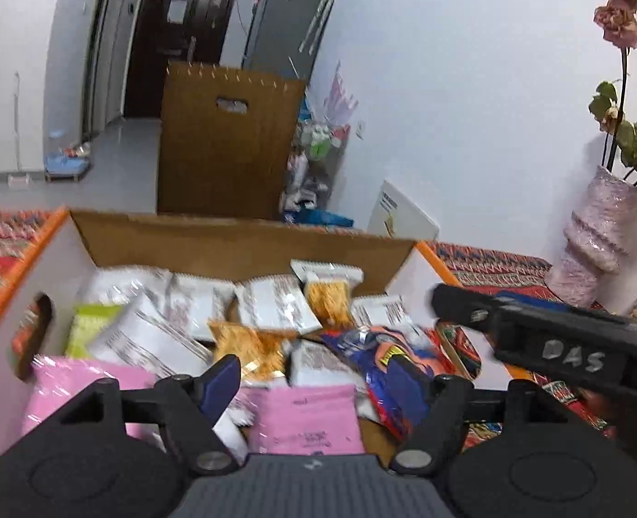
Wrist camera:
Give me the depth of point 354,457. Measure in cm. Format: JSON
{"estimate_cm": 5.9}
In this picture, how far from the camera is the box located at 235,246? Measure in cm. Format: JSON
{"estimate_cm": 27.4}
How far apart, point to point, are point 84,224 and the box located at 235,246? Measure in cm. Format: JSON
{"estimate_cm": 13.1}
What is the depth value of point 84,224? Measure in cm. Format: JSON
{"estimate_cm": 22.9}
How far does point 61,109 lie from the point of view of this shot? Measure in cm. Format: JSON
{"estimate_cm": 186.2}
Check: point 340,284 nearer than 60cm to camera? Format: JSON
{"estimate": true}
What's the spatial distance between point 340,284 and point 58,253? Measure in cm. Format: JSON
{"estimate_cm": 22.1}
